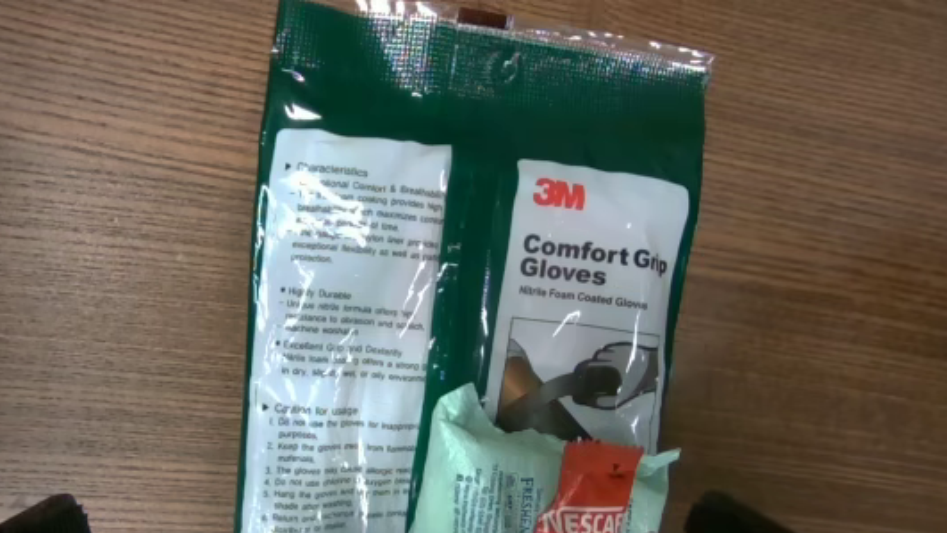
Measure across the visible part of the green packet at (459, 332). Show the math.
Real size ≈ 12.9 cm
Opposite edges: (250, 314), (669, 351)
Size in pixels = √((669 − 250)² + (351 − 314)²) = 421 px
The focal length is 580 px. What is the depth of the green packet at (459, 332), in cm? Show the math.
Depth = focal length × real size / size in pixels = 580 × 12.9 / 421 = 17.8 cm
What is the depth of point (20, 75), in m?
0.163
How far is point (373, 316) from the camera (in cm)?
16.8
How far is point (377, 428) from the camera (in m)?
0.171
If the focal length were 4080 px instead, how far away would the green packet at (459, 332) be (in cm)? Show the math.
Depth = focal length × real size / size in pixels = 4080 × 12.9 / 421 = 125.0 cm
